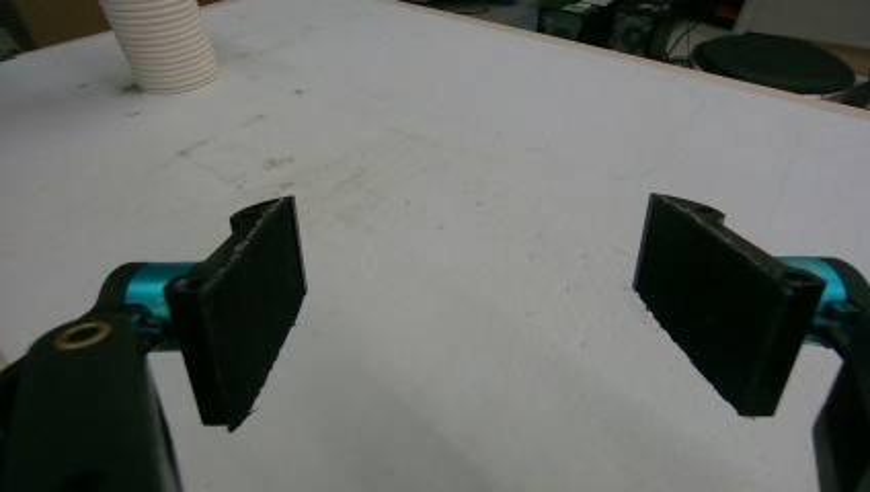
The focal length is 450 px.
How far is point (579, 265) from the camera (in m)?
0.24
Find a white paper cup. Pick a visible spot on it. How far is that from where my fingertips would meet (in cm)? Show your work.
Where the fingertips would meet: at (469, 271), depth ≈ 11.2 cm
White paper cup: at (159, 29), depth ≈ 36.9 cm
Ahead = object depth - fingertip depth = 36.9 - 11.2 = 25.7 cm
Right of the fingertips ≈ -23.9 cm
Down from the fingertips ≈ -18.7 cm
Straight-line distance = sqrt(ahead^2 + right^2 + down^2) = sqrt(25.7^2 + (-23.9)^2 + (-18.7)^2) = 39.8 cm
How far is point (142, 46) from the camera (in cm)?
37.4
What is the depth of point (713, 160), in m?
0.31
